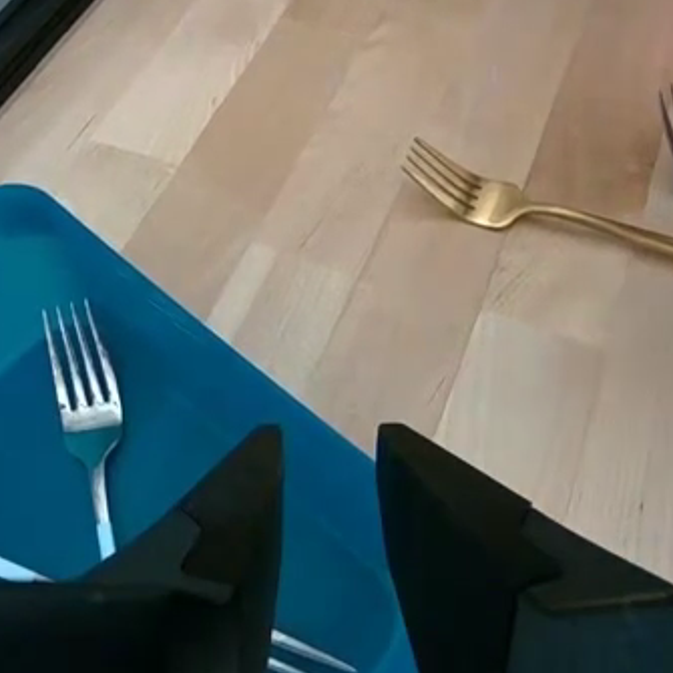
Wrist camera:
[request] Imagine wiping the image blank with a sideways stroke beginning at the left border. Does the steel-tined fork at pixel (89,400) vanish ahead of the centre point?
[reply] yes
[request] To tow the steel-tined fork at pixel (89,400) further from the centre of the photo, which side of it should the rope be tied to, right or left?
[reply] left
